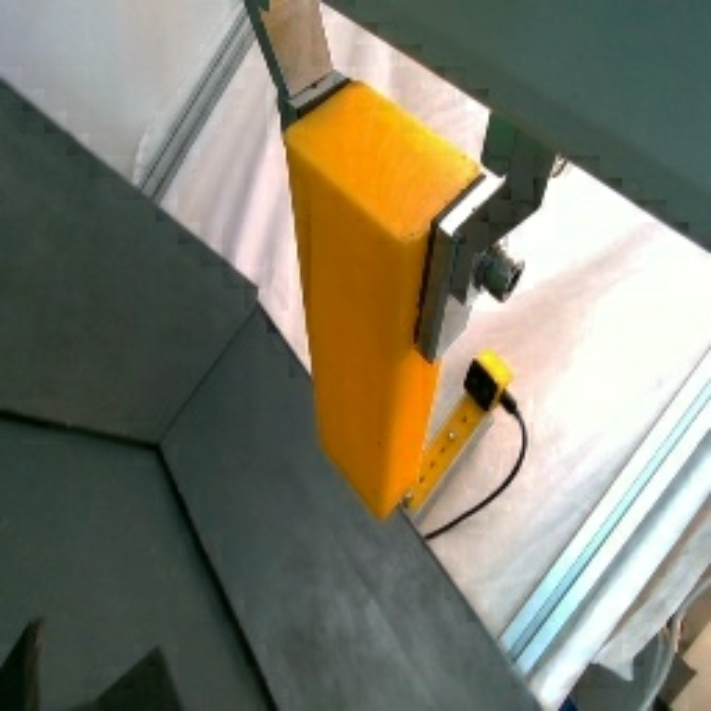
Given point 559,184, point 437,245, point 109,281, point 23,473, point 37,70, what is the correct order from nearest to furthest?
1. point 437,245
2. point 23,473
3. point 109,281
4. point 559,184
5. point 37,70

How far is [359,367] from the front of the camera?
0.519 feet

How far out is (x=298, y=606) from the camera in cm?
42.2

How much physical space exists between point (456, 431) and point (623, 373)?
0.206 m

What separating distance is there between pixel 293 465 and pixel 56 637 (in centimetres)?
26.3

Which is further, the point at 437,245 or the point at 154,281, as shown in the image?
the point at 154,281

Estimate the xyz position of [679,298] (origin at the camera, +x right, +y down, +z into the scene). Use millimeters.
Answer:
(400, -54, 519)

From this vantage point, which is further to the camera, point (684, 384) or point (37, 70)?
point (37, 70)

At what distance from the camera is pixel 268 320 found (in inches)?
25.07

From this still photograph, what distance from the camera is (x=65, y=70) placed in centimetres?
80.5

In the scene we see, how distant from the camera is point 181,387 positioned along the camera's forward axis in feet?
1.730

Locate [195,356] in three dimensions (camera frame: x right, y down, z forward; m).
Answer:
(-0.191, -0.002, 0.548)

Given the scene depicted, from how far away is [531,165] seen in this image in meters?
0.091

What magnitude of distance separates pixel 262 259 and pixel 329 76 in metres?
0.689

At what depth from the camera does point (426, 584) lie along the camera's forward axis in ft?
1.499

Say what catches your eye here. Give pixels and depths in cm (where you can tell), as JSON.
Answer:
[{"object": "yellow cable plug", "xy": [487, 384]}, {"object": "aluminium frame rail", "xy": [626, 529], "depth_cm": 45.3}]

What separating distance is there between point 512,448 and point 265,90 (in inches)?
27.83

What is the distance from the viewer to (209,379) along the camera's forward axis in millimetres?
558
